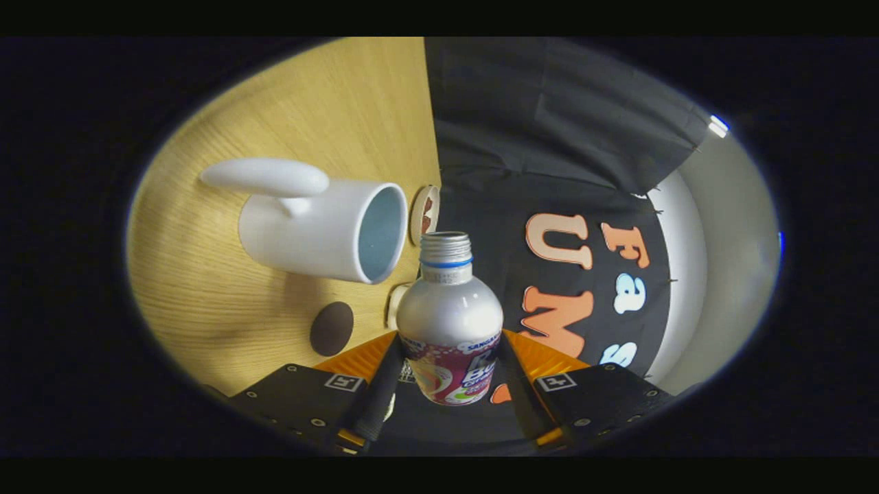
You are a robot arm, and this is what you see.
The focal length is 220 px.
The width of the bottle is 59 mm.
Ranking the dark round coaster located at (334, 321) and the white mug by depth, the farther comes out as the dark round coaster.
